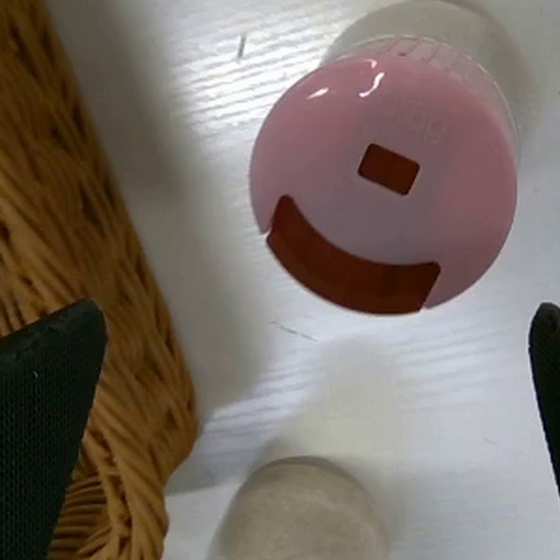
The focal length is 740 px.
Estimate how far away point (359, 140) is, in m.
0.123
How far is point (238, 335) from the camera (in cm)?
26.0
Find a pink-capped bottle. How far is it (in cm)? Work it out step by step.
Pixel: (387, 154)
Endpoints: (252, 156), (516, 156)
Span in the image = 516 - 252 = 264 px
Real span ≈ 4.4 cm
Distance = focal length * real span / span in the image = 740 * 4.4 / 264 = 12.3 cm
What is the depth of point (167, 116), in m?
0.242
